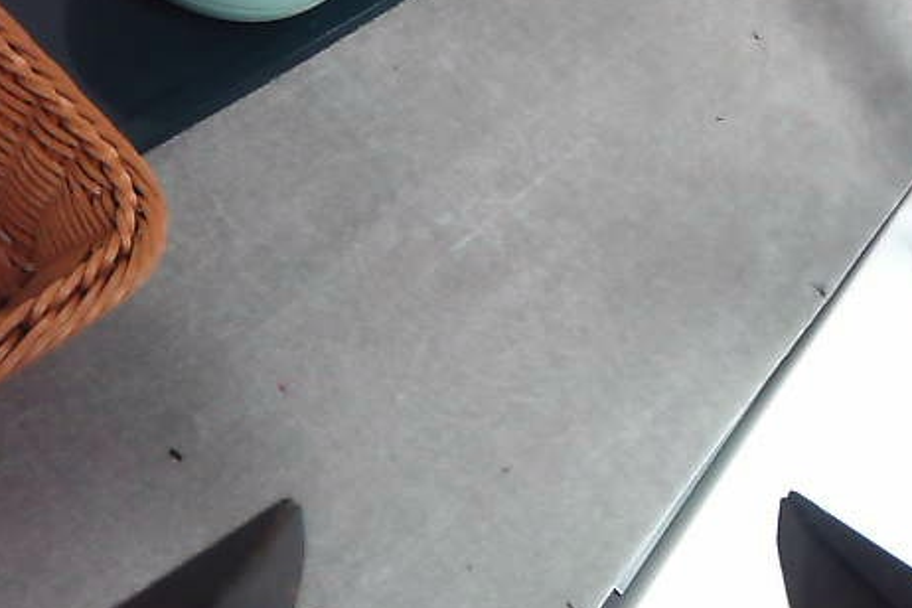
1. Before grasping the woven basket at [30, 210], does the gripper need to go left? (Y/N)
Y
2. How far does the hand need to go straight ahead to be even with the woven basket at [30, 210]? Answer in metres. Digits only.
0.185
